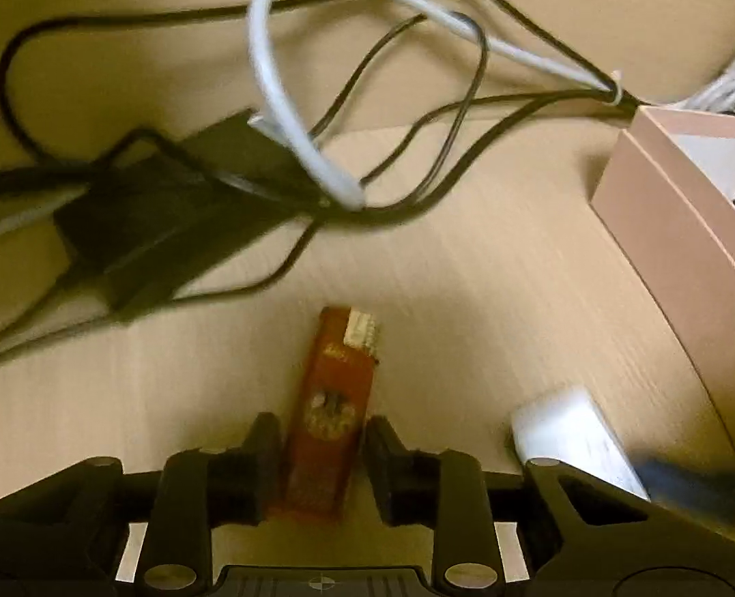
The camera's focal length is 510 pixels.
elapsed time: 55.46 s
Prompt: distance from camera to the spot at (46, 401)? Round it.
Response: 0.16 meters

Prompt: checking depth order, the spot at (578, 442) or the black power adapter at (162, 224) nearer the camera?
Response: The spot at (578, 442)

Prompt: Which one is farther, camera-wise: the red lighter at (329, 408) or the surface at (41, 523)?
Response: The red lighter at (329, 408)

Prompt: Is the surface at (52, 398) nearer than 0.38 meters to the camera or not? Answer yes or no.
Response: Yes

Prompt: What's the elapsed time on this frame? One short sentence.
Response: The elapsed time is 55.46 s.

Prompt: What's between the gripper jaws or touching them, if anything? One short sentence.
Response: A red lighter is between the gripper jaws.

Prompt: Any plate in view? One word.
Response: No

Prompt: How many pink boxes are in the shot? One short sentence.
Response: There is one pink box.

